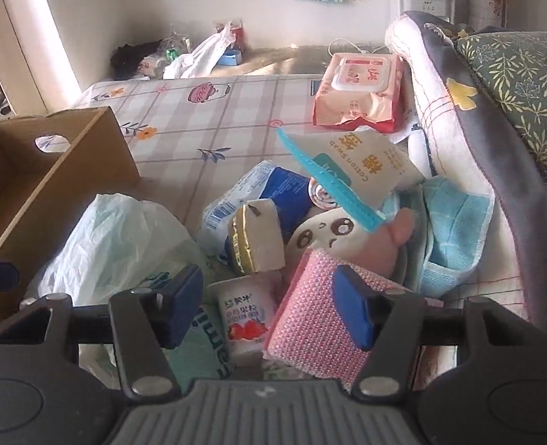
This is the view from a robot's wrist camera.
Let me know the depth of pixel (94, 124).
Pixel (94, 124) lies at roughly 40.8 centimeters from the camera.
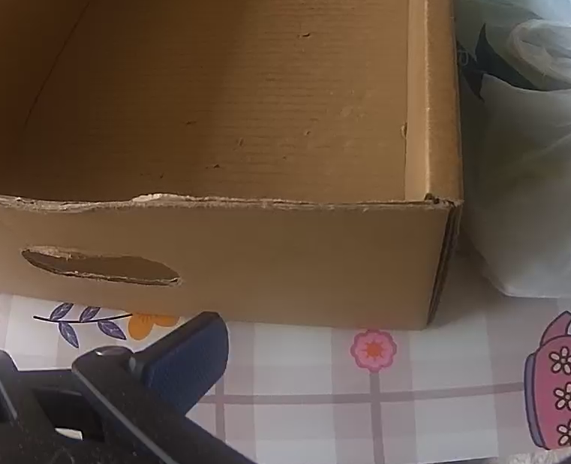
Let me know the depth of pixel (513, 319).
Pixel (513, 319) lies at roughly 24.8 centimeters from the camera.
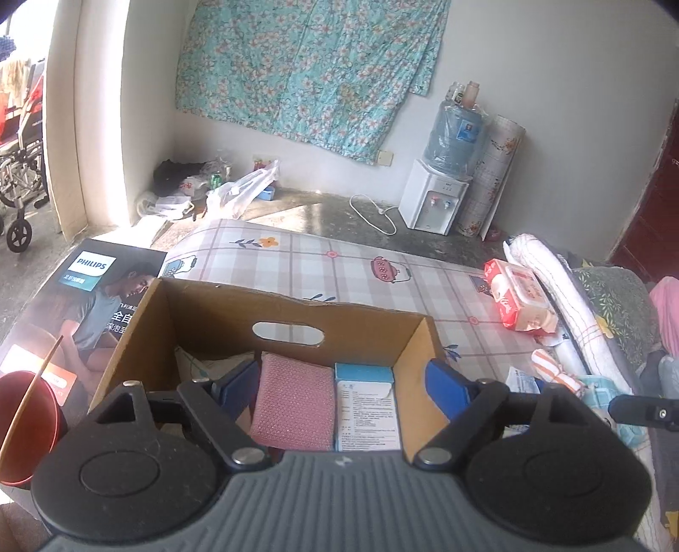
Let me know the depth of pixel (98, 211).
Pixel (98, 211) lies at roughly 118.2 centimeters from the camera.
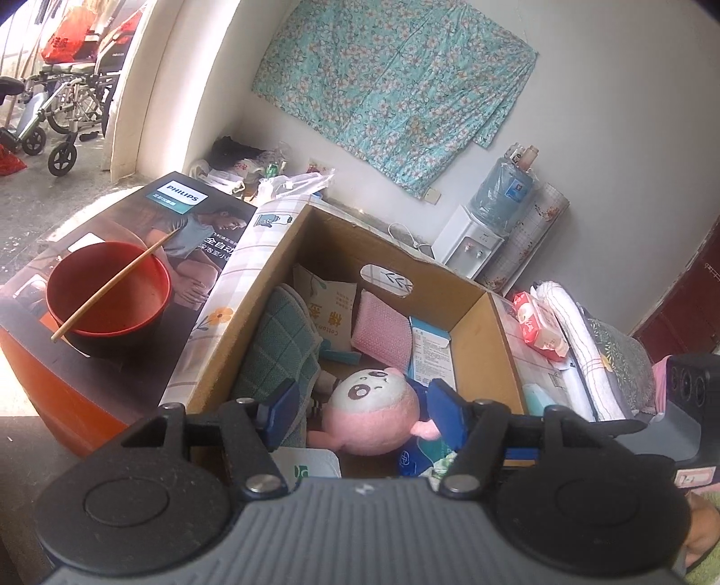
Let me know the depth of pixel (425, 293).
Pixel (425, 293) lies at roughly 48.8 centimeters from the camera.
